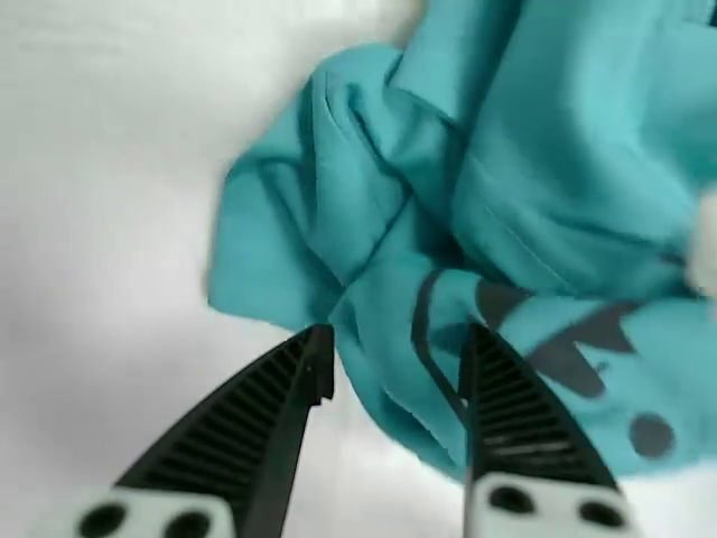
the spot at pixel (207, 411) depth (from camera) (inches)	3.8
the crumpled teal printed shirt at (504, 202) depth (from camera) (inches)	5.4
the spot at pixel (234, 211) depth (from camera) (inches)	6.8
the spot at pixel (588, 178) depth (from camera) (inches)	5.0
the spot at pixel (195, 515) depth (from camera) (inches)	2.9
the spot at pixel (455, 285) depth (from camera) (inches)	5.5
